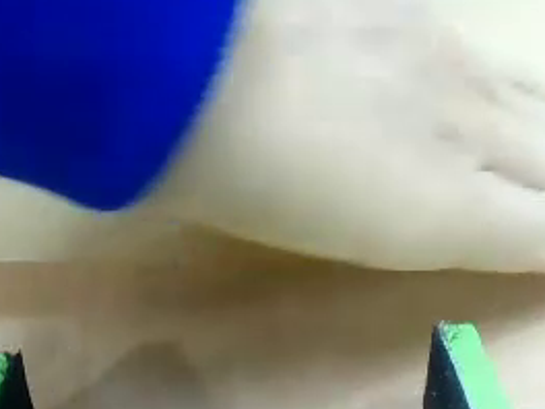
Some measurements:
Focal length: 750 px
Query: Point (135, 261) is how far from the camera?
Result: Approximately 20.3 cm.
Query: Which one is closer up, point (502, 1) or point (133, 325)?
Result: Going with point (133, 325).
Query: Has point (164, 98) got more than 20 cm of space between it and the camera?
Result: No
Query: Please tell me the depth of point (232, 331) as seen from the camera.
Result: It's about 16.7 cm away.
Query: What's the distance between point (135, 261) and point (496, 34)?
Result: Estimated: 14.9 cm.
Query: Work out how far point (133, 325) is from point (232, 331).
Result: About 2.4 cm, straight-line.
